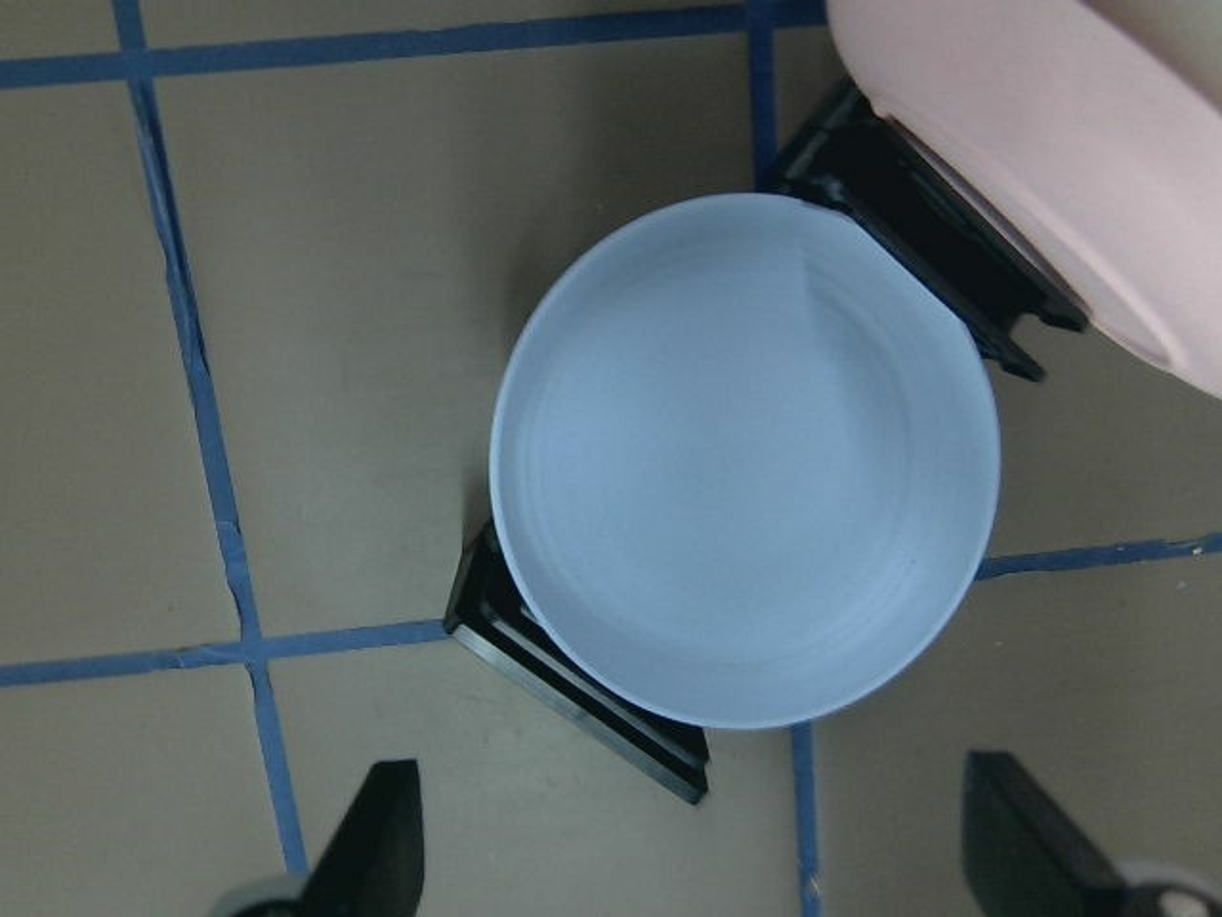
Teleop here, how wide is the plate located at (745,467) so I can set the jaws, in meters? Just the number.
0.193
